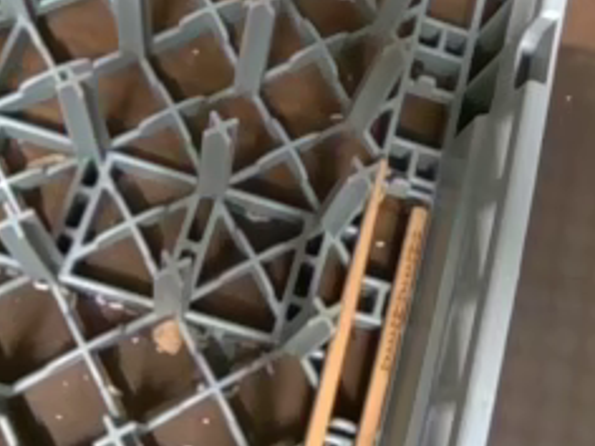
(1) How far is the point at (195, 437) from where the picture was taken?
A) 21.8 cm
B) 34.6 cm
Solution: B)
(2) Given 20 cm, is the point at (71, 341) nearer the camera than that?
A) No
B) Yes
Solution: A)
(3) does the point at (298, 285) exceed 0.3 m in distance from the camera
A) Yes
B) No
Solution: A)
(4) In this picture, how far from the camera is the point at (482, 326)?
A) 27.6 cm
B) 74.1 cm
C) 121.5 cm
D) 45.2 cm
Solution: A)
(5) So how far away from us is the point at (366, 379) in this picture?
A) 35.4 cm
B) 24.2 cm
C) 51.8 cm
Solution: A)
